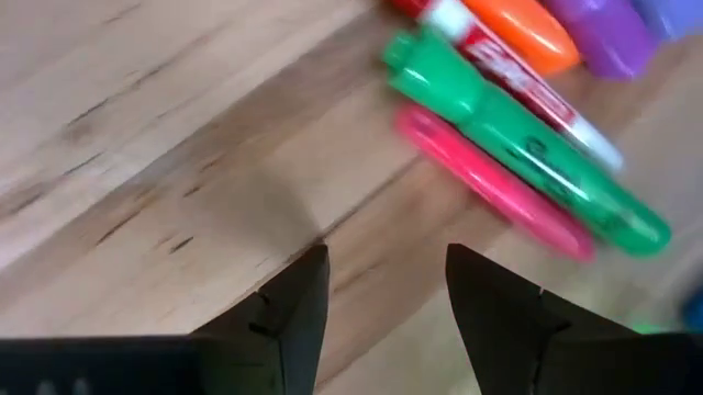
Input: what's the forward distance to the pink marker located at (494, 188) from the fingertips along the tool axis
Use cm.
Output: 0.8 centimetres
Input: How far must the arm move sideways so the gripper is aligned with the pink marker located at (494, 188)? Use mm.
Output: 32 millimetres to the right
